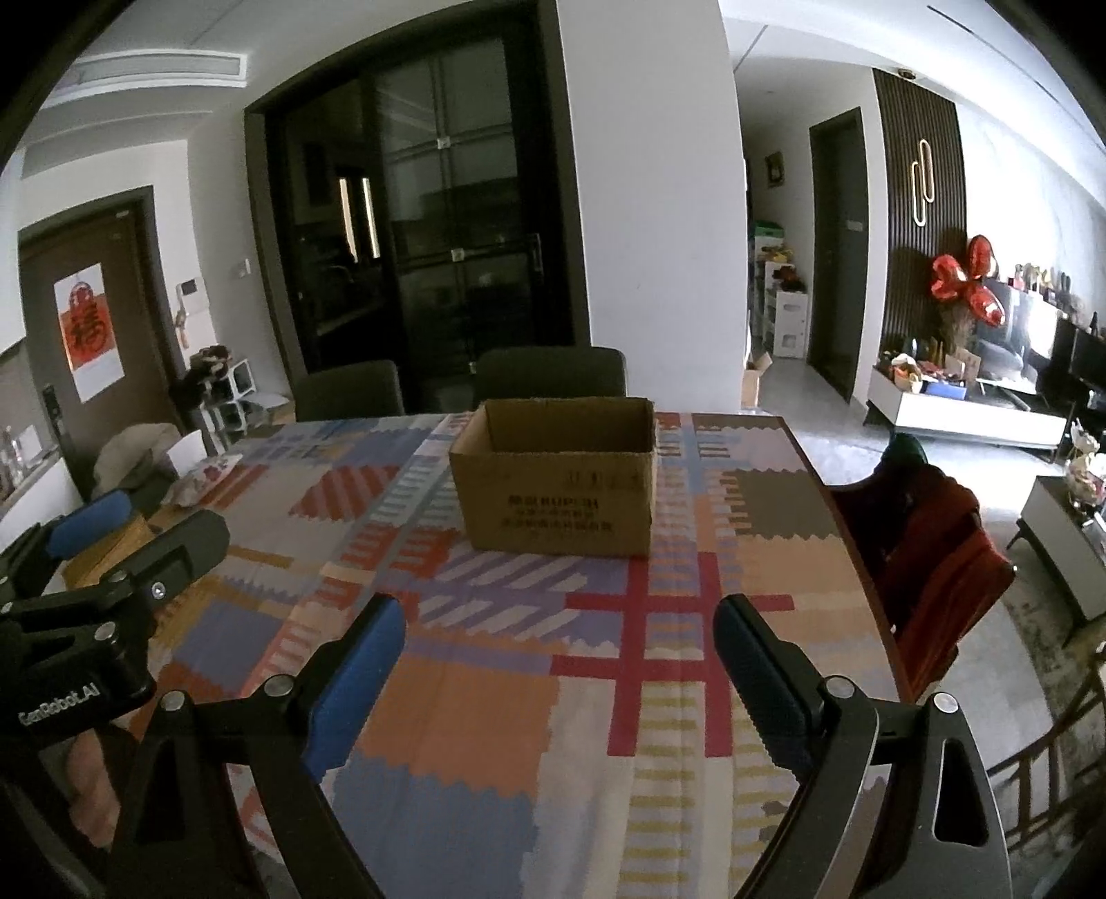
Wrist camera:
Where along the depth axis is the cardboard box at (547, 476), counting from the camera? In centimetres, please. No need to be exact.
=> 47
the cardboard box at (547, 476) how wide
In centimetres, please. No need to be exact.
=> 23
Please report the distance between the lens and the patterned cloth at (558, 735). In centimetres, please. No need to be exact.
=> 33
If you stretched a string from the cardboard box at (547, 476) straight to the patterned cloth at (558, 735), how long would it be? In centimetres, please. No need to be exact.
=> 27
